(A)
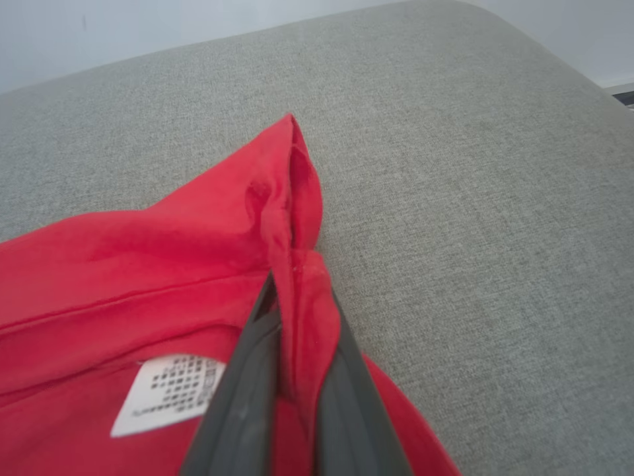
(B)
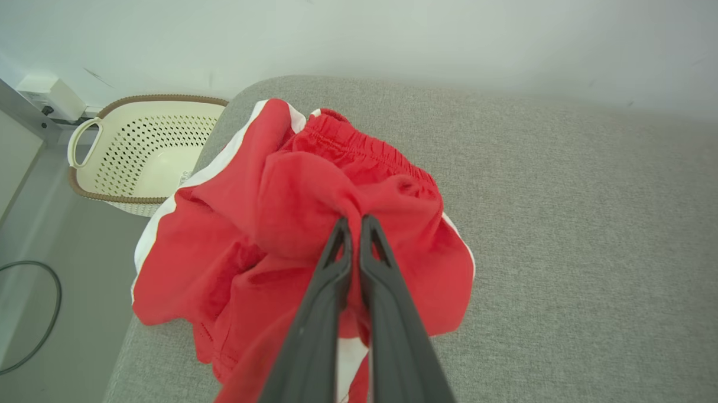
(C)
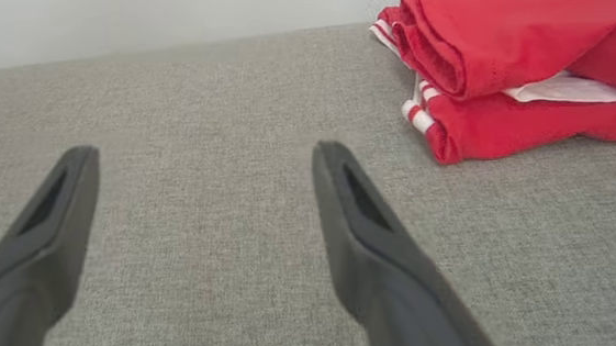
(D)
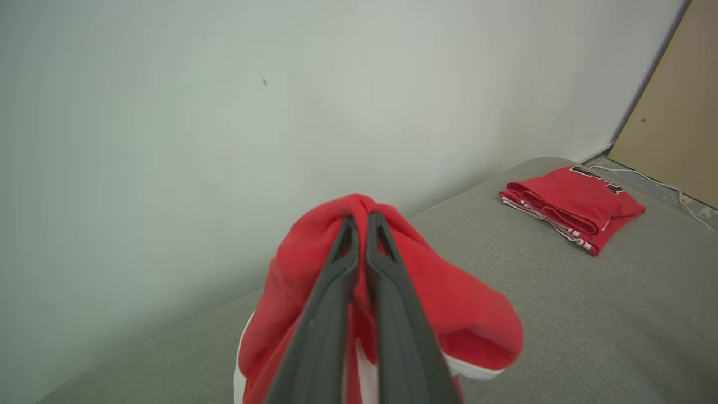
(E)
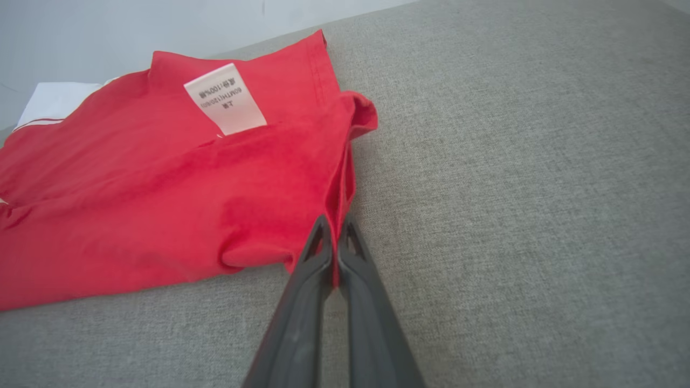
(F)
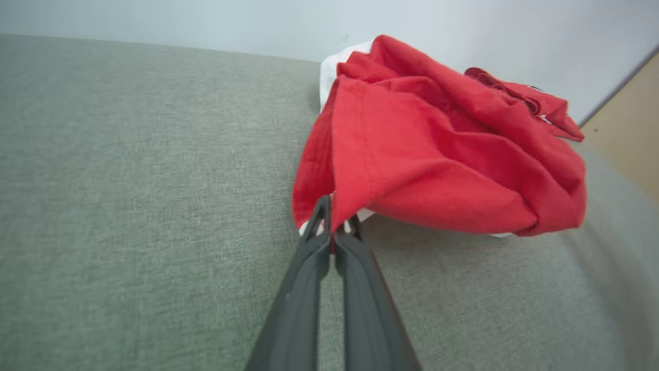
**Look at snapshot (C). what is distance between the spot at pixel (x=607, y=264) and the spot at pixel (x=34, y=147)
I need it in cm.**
27.6

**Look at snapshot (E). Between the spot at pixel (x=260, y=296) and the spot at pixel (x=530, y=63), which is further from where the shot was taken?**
spot at pixel (x=530, y=63)

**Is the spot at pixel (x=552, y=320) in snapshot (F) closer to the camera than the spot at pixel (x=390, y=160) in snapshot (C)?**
yes

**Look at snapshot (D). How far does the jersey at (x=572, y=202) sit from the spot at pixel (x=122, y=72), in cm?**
64.8

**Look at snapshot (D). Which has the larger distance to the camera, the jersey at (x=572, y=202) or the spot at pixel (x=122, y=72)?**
jersey at (x=572, y=202)

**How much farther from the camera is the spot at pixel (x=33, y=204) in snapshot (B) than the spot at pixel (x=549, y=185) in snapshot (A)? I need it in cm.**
40.8

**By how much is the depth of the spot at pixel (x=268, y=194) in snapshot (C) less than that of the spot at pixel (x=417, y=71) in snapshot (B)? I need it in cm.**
18.8

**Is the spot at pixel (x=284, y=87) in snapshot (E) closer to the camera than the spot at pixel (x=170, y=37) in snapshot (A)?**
yes

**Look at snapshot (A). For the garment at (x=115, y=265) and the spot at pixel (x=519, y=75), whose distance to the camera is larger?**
spot at pixel (x=519, y=75)

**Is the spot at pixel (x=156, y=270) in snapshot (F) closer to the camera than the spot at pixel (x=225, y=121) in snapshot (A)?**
yes

